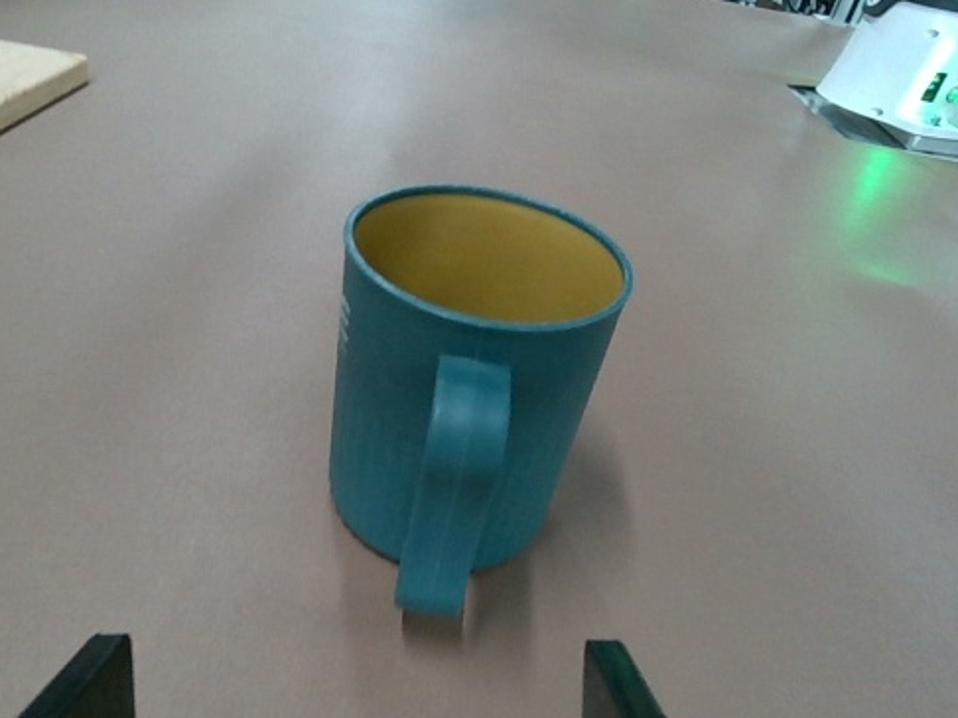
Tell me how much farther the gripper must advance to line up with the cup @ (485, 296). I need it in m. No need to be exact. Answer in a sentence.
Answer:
Counting only the direction the gripper points, the cup @ (485, 296) is ahead of the jaw tips by 0.10 metres.
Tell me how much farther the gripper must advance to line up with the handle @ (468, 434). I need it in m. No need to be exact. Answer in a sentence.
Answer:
Counting only the direction the gripper points, the handle @ (468, 434) is ahead of the jaw tips by 0.01 metres.
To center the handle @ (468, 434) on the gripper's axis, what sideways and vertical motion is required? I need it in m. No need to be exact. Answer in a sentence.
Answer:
The gripper should go 0.02 metres to the right and 0.05 metres up.
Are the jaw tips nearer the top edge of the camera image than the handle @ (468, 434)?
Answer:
No.
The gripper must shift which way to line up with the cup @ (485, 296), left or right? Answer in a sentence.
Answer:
Horizontally, the cup @ (485, 296) is offset from the gripper to the right.
